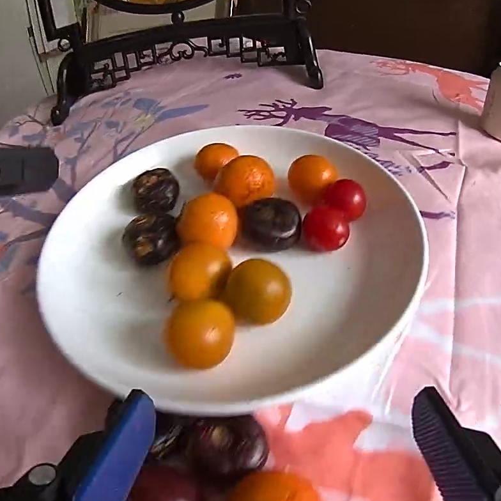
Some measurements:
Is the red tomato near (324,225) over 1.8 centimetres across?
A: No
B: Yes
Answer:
B
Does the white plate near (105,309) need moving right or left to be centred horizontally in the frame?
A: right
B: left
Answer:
A
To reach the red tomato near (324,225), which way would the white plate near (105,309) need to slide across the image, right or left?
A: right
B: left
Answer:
A
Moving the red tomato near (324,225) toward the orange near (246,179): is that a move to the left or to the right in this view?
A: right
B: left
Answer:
B
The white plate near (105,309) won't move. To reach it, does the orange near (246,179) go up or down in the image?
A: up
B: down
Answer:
B
